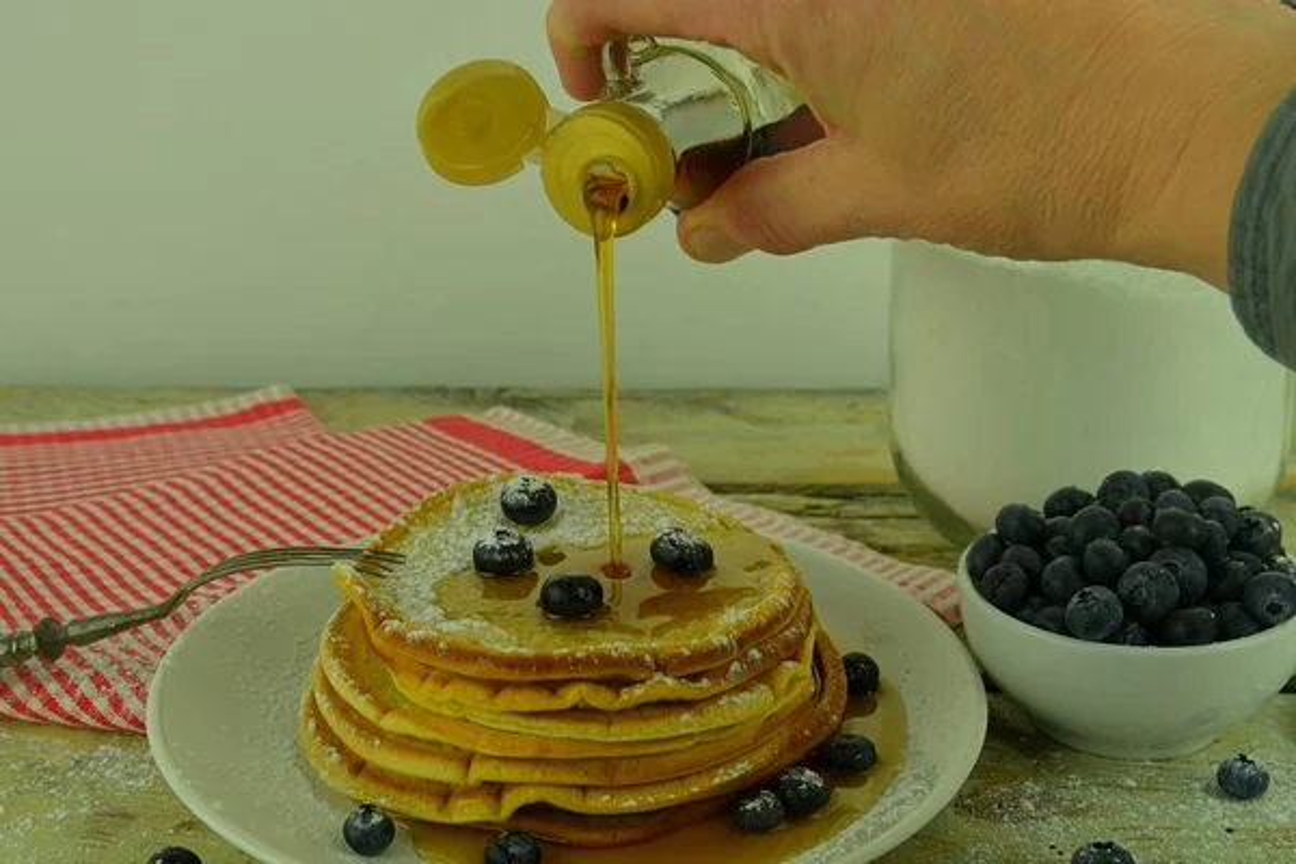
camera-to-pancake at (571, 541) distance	75.1 cm
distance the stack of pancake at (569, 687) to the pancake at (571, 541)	8.3 cm
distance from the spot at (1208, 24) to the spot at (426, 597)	25.9 cm
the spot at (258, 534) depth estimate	89.6 cm
